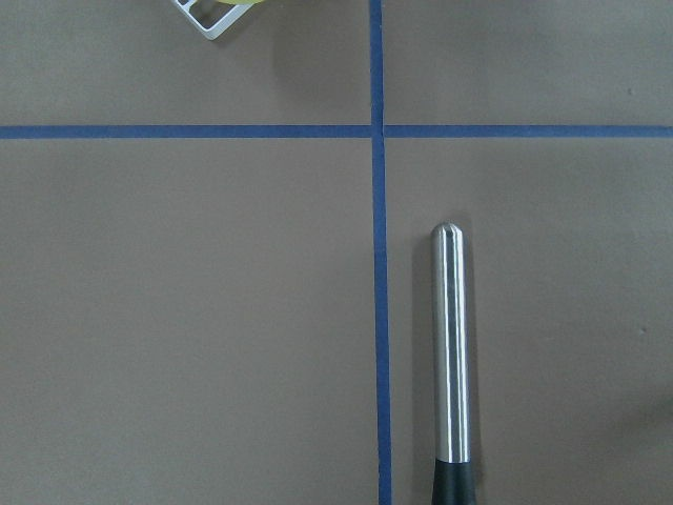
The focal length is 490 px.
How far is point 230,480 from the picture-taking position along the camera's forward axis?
364 millimetres

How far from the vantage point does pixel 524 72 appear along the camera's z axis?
0.390 metres

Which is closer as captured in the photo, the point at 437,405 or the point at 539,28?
the point at 437,405

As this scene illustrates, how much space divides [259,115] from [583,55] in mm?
264

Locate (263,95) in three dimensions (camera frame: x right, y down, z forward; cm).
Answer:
(-5.7, -12.4, 38.0)

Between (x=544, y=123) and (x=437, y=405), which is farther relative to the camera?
(x=544, y=123)

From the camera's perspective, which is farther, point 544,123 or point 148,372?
point 544,123

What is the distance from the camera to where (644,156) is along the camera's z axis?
0.391 meters

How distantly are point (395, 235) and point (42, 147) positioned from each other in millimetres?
277

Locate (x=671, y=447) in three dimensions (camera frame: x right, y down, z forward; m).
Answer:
(0.262, 0.150, 0.380)

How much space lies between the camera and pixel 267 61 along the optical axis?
38.1 cm

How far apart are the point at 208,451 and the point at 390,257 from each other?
0.200 m

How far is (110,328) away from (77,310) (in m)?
0.028

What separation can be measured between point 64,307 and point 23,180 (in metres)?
0.101

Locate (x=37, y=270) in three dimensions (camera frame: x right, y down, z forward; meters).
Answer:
(-0.224, 0.012, 0.366)

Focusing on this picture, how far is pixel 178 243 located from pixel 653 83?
0.399 meters

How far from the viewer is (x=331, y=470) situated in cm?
36.7

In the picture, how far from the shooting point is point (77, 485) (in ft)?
1.177

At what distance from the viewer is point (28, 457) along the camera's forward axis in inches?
14.11

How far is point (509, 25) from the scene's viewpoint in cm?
39.1

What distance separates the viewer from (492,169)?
38.5 cm
